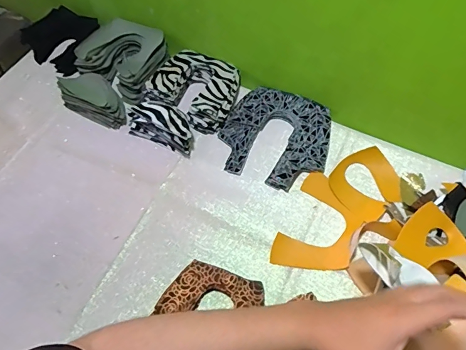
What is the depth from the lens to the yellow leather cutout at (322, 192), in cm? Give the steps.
Opposite edges: (321, 173), (289, 267)
True size across the line of sight ~ 16.0 cm
Apparent size = sqrt((321 - 289)**2 + (267 - 173)**2) = 99 px
Focal length ~ 400 px
Distance = focal length * true size / apparent size = 400 * 16.0 / 99 = 64.6 cm
